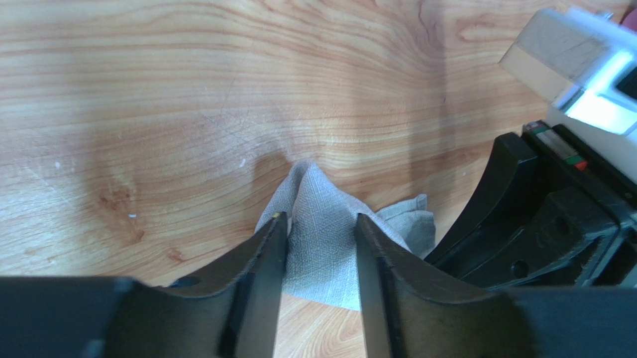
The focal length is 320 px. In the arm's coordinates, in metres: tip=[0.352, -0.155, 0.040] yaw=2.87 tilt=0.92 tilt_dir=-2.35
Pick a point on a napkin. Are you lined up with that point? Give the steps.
Napkin: at (314, 194)
Going straight down, the gripper lands at: (321, 223)
Offset right in the image ≈ -0.003 m
Offset up in the image ≈ 0.014 m
Image right, in the arm's axes = (cos(yaw), sin(yaw)) = (cos(2.87), sin(2.87)) = (-0.963, 0.268)
Image up, in the arm's axes = (-sin(yaw), cos(yaw)) = (-0.268, -0.963)
Move = offset right × image right + offset up × image up = -0.003 × (-0.963, 0.268) + 0.014 × (-0.268, -0.963) = (-0.001, -0.014) m
Goal = tip + move = (0.352, -0.155) + (-0.001, -0.014) = (0.351, -0.169) m
Distance to move = √((-0.001)² + (-0.014)²) = 0.014 m
Lined up (within 0.02 m)? 0.014 < 0.02, so yes
